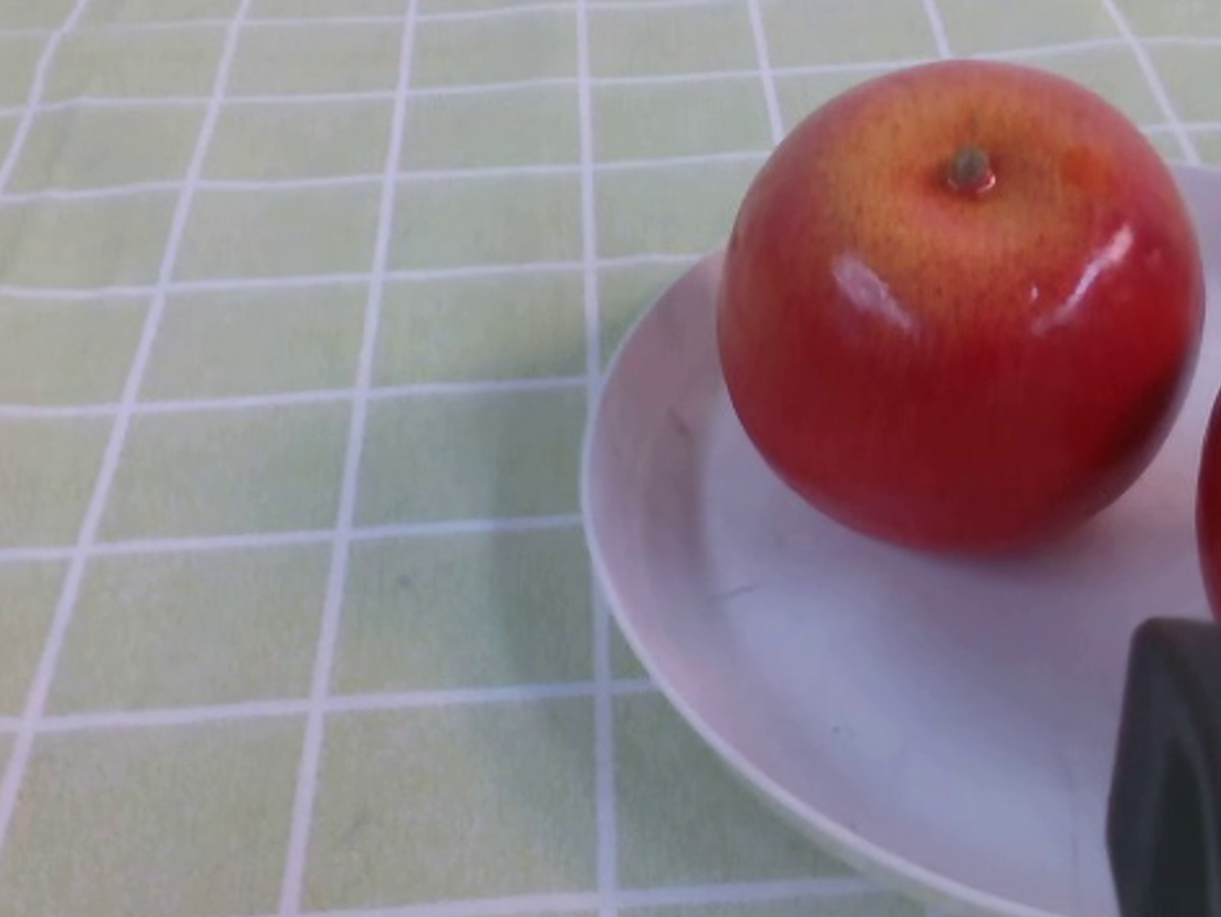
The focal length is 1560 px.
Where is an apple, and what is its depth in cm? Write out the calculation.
Position in the image: (962, 292)
Edges: (881, 539), (1038, 70)
Apparent size = sqrt((1038 - 881)^2 + (539 - 70)^2) = 495 px
Actual size: about 8.0 cm
Depth = focal length * actual size / apparent size = 1560 * 8.0 / 495 = 25.2 cm
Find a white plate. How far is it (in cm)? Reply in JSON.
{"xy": [915, 707], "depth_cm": 25.8}
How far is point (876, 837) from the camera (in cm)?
23.9
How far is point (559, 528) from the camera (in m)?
0.296
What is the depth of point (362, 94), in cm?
41.7
